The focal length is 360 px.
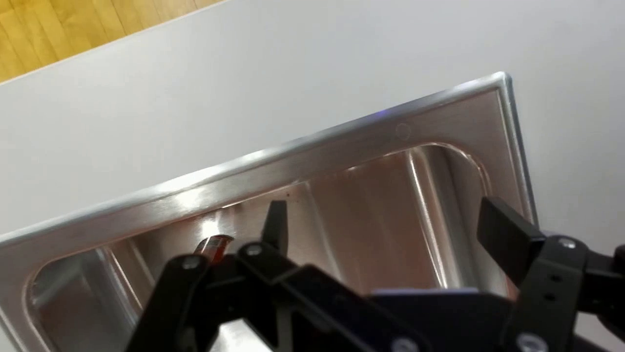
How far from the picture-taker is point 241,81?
0.261 m

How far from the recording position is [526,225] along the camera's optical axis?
131mm

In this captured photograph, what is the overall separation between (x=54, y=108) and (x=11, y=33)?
1.198 meters

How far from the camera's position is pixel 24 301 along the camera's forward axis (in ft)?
0.984

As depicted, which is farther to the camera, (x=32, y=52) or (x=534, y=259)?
(x=32, y=52)

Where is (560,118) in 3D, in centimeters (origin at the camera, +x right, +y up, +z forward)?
(18.3, 4.4, 26.8)

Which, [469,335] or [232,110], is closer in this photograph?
[469,335]

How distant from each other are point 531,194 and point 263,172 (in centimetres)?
20.8

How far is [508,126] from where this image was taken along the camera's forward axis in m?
0.266

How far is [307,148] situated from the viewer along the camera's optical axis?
0.265 meters

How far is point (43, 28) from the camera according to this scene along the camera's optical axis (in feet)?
3.641

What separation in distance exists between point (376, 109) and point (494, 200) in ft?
0.441

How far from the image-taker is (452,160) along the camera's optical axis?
28.5cm

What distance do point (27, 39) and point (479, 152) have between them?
54.74 inches

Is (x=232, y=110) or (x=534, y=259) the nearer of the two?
(x=534, y=259)

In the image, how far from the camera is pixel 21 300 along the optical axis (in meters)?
0.299

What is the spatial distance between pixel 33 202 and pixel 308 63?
243 millimetres

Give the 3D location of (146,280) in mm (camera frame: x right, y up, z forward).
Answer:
(-192, -117, 407)

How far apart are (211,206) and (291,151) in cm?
7.5

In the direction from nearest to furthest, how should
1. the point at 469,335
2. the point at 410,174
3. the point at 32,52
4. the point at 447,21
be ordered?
the point at 469,335 < the point at 447,21 < the point at 410,174 < the point at 32,52

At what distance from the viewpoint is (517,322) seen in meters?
0.076

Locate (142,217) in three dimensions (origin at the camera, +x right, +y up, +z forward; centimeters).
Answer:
(-13.4, -3.1, 27.7)

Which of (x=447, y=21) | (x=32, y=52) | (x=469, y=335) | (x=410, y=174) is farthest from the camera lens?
(x=32, y=52)
